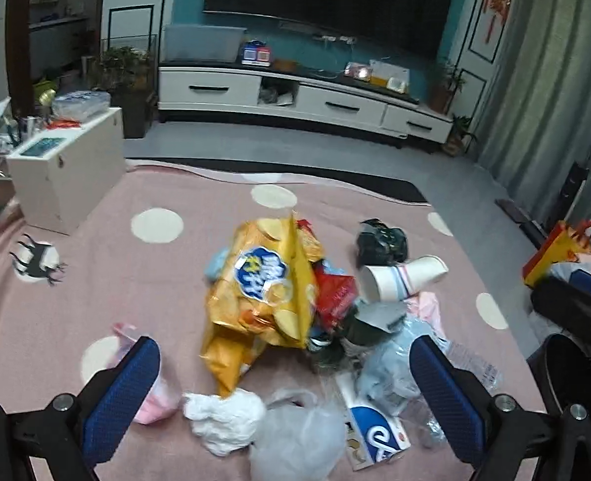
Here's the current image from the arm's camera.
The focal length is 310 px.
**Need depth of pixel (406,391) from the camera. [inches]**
Around 8.1 inches.

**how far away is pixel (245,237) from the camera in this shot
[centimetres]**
Around 23.6 centimetres.

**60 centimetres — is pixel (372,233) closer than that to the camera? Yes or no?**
Yes.

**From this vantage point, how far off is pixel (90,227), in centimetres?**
Around 34.1 centimetres.

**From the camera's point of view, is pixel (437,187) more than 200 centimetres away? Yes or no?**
No.

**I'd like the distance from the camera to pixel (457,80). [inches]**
Around 75.3 inches.

